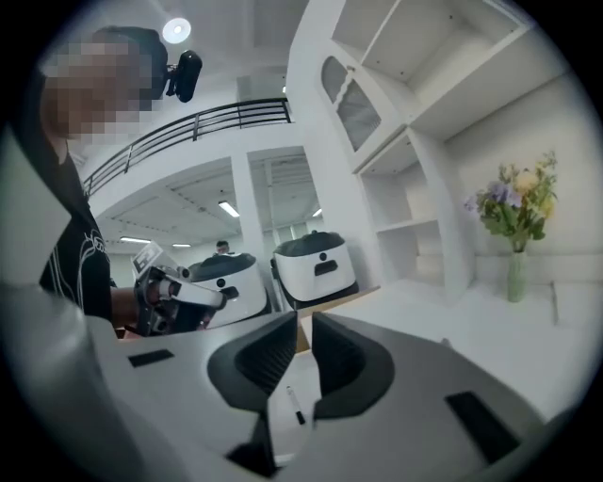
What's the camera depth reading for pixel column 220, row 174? Somewhere near 209 cm.
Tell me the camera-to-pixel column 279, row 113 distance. Looks like 192 cm.
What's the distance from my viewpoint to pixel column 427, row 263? About 51 cm from the camera.
